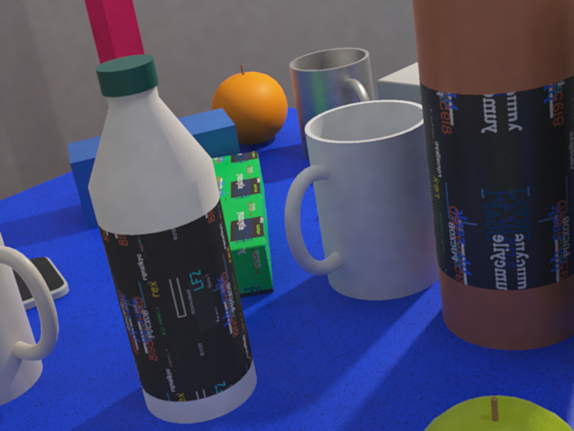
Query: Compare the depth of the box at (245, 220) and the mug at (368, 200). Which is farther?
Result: box
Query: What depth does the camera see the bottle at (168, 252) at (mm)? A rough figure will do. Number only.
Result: 455
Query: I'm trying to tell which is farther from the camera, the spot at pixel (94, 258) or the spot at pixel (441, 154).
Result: spot at pixel (94, 258)
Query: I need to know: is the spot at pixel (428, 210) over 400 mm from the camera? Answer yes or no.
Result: yes
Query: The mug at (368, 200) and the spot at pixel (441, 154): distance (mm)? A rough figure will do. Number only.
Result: 84
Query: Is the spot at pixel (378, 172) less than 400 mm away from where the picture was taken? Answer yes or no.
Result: no
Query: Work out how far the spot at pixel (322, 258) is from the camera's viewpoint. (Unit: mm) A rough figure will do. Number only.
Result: 658
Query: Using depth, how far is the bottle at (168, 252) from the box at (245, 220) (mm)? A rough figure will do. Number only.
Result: 195
